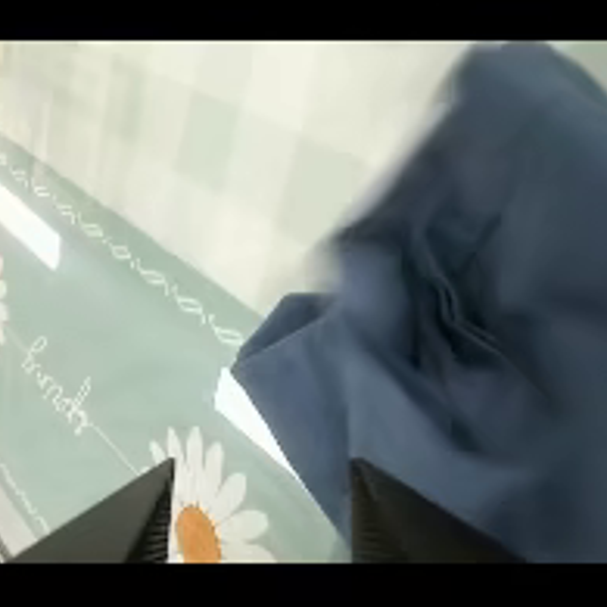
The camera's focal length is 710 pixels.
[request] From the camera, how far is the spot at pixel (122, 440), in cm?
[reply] Close to 44.1 centimeters.
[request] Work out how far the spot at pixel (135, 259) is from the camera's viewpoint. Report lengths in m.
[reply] The spot at pixel (135, 259) sits about 0.414 meters away.
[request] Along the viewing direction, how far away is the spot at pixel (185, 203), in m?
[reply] Its depth is about 0.374 meters.
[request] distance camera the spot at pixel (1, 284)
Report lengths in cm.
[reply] About 56.2 centimeters from the camera.
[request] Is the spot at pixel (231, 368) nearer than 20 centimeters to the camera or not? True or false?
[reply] False.
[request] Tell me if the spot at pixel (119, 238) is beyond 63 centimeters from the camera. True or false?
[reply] False.
